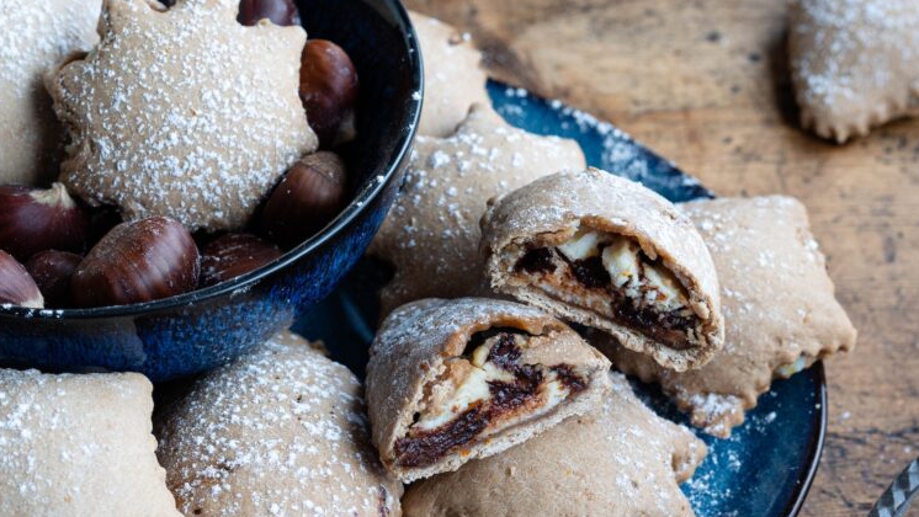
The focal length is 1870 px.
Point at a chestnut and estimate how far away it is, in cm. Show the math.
Location: (137, 265)
Edges: (72, 287), (192, 245)
Apparent size = √((192 − 72)² + (287 − 245)²) = 127 px
Actual size ≈ 3.0 cm
Depth = focal length × actual size / apparent size = 1870 × 3.0 / 127 = 44.2 cm
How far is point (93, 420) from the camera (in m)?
0.42
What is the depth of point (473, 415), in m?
0.45
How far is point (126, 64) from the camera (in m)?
0.45
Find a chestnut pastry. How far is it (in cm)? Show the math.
Location: (472, 382)
Edges: (368, 405), (599, 355)
Apparent size = √((599 − 368)² + (405 − 355)²) = 236 px
Actual size ≈ 5.6 cm
Depth = focal length × actual size / apparent size = 1870 × 5.6 / 236 = 44.4 cm
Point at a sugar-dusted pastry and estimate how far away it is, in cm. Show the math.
Location: (182, 106)
Edges: (67, 144), (301, 62)
Apparent size = √((301 − 67)² + (144 − 62)²) = 248 px
Actual size ≈ 6.0 cm
Depth = focal length × actual size / apparent size = 1870 × 6.0 / 248 = 45.2 cm
